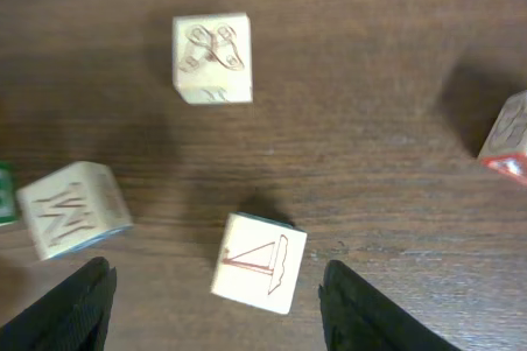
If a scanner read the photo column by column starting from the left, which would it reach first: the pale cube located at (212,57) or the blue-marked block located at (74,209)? The blue-marked block.
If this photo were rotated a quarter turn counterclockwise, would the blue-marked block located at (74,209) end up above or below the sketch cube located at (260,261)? Below.
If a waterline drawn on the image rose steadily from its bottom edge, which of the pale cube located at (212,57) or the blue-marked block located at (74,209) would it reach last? The pale cube.
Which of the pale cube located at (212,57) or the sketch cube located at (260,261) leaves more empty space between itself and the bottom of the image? The pale cube.
